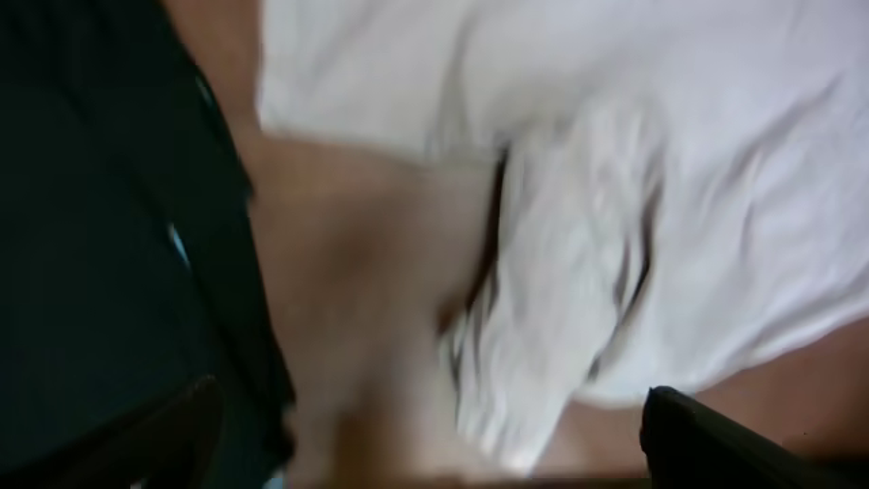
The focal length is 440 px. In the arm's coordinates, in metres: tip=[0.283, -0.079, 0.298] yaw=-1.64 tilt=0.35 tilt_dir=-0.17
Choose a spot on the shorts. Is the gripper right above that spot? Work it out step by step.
Shorts: pixel (638, 190)
Where the gripper would land: (423, 246)
Gap right in the image: about 0.195 m
Gap up in the image: about 0.052 m
Image right, in the arm's axes = (cos(yaw), sin(yaw)) = (cos(-1.64), sin(-1.64)) = (-0.069, -0.998)
Image up, in the arm's axes = (-sin(yaw), cos(yaw)) = (0.998, -0.069)
Move = gap right * image right + gap up * image up = 0.195 * (-0.069, -0.998) + 0.052 * (0.998, -0.069) = (0.038, -0.198) m
Goal = tip + move = (0.283, -0.079) + (0.038, -0.198) = (0.321, -0.277) m
Length of the move = sqrt(0.038^2 + (-0.198)^2) = 0.202 m
Lined up (within 0.02 m)? 0.202 >= 0.02, so no
